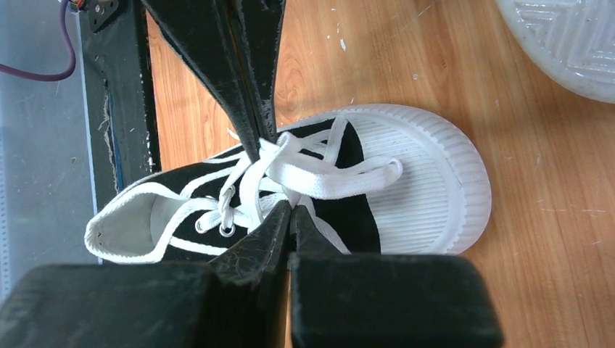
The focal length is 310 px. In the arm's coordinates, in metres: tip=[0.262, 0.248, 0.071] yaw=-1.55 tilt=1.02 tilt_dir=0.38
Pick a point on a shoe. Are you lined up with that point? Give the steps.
Shoe: pixel (376, 163)
Spot straight below the gripper: (343, 203)
Error right in the picture ~ 0.038 m
Error up in the picture ~ 0.021 m
Picture right, in the arm's axes = (cos(yaw), sin(yaw)) = (cos(-1.55), sin(-1.55)) = (0.021, -1.000)
Picture up, in the arm's axes = (-sin(yaw), cos(yaw)) = (1.000, 0.021)
Move = error right * picture right + error up * picture up = 0.038 * (0.021, -1.000) + 0.021 * (1.000, 0.021) = (0.022, -0.038) m
Goal = tip + move = (0.262, 0.248) + (0.022, -0.038) = (0.284, 0.210) m
Distance to move = sqrt(0.022**2 + (-0.038)**2) = 0.044 m
Lined up (within 0.02 m)? 0.044 >= 0.02, so no
